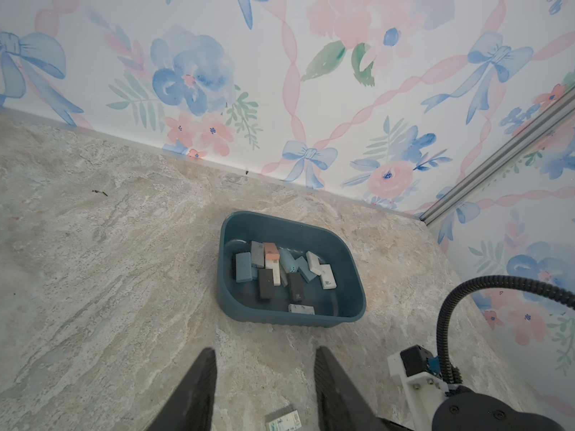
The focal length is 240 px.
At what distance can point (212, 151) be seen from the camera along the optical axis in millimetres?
549

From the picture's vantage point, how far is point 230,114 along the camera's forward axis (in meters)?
0.503

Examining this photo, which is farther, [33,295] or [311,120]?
[311,120]

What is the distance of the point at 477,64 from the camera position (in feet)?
1.759

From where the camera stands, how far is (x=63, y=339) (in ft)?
0.809

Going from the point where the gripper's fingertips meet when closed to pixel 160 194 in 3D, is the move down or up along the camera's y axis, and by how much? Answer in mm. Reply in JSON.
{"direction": "up", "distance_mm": 88}

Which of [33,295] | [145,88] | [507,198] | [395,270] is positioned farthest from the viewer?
[507,198]

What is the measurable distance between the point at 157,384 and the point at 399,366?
28.5 centimetres

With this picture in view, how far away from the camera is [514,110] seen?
634 mm

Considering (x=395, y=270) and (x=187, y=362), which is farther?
(x=395, y=270)

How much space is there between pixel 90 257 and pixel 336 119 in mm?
523

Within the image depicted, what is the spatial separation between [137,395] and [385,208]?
759 millimetres

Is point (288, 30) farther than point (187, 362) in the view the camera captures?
Yes

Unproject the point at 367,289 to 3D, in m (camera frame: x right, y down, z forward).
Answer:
(0.164, 0.144, 0.516)

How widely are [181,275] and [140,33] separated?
0.375 m

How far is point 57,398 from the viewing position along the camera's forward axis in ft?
0.719

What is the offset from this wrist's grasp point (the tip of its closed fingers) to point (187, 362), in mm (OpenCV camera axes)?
(-117, 120, 195)

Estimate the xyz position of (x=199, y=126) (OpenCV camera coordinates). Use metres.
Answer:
(-0.189, -0.178, 0.503)

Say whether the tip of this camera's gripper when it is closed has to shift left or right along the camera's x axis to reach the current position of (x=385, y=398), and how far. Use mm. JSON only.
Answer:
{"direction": "right", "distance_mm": 158}

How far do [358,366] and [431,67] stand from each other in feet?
1.820

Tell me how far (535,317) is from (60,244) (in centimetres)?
95.8

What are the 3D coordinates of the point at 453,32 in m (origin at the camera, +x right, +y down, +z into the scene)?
(0.307, -0.320, 0.483)

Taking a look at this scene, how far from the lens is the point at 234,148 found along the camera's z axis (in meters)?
0.556

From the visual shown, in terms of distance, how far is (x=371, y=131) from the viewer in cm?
60.2

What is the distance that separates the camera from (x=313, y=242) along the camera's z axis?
478 mm

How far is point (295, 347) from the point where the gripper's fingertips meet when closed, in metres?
0.306

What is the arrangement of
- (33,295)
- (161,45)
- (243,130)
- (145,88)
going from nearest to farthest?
(33,295), (161,45), (145,88), (243,130)
